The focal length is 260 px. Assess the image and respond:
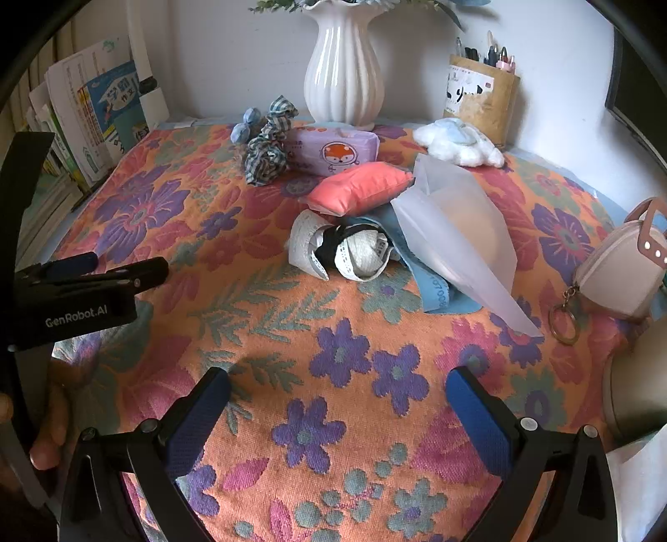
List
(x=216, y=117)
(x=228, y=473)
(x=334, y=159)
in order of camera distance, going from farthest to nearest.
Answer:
(x=216, y=117), (x=334, y=159), (x=228, y=473)

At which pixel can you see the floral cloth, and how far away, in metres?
[334, 355], 0.117 metres

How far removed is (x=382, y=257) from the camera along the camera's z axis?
0.121 m

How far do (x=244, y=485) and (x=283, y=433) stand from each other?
31 millimetres

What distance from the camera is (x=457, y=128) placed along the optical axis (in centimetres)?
19.6

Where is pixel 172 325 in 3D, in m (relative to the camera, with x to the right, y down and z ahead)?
(-0.095, 0.017, 0.126)

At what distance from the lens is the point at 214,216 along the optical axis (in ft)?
0.583

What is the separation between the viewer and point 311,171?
199 millimetres

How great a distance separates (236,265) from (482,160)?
0.788 ft

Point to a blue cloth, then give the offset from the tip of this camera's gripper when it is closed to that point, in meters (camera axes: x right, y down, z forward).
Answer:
(434, 292), offset (0.045, -0.038, -0.014)

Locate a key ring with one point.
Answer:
(621, 271)

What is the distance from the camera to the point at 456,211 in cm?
10.7

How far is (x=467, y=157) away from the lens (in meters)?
0.196

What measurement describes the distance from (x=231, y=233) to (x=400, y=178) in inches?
4.69

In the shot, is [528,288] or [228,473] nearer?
[228,473]

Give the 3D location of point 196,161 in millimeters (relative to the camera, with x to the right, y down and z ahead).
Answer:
(-165, -159, 240)

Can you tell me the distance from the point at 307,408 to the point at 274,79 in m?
0.450

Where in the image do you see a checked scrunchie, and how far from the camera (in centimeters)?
(266, 146), 16.6 centimeters

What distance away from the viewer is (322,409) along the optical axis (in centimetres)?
10.4

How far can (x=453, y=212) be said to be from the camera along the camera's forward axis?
0.349 ft

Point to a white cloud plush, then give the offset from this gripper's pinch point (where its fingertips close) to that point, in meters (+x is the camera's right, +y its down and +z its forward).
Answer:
(459, 142), offset (0.116, -0.183, 0.064)

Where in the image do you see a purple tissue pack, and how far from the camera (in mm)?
(334,150), 175 mm

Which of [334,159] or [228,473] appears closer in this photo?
[228,473]
